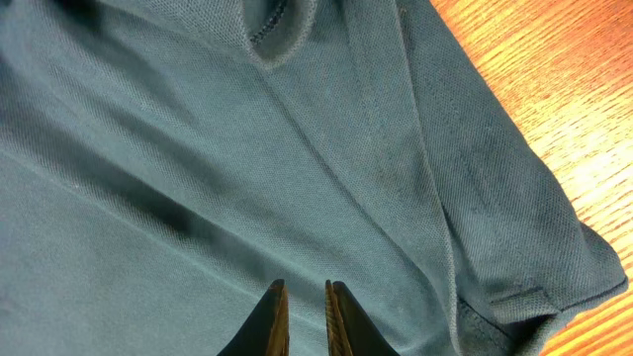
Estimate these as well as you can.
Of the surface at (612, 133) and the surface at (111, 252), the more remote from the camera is the surface at (111, 252).
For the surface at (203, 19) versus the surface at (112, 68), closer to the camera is the surface at (203, 19).
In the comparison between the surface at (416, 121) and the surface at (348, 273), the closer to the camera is the surface at (416, 121).
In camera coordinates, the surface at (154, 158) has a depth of 16.5 centimetres.
